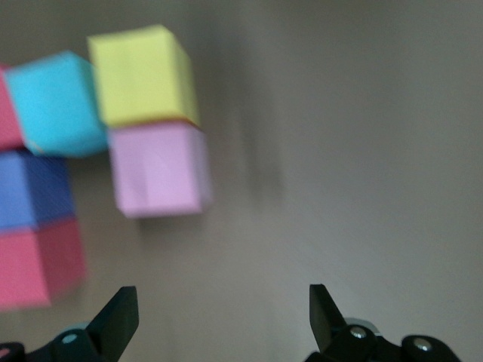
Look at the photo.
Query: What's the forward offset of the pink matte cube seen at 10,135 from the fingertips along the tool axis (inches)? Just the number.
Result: 2.8
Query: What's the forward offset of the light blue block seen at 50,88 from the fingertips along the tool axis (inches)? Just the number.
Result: 2.8
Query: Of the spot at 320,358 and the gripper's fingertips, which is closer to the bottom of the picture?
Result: the spot at 320,358
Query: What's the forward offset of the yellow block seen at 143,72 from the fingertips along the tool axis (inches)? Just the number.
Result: 2.6
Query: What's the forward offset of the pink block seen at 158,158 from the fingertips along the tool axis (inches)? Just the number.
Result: 2.3
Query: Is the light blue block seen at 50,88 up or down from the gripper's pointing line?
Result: up
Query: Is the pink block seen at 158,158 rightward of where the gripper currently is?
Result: no
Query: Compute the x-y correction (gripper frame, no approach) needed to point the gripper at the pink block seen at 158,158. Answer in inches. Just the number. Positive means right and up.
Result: (-2.0, 2.8)
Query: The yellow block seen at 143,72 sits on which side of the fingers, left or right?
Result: left
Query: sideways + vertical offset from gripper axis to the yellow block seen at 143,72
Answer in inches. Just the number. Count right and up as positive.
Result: (-2.4, 5.3)
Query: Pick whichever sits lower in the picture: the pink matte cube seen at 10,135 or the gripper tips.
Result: the gripper tips
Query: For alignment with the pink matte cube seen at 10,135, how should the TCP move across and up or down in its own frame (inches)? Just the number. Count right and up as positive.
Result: (-6.6, 3.5)
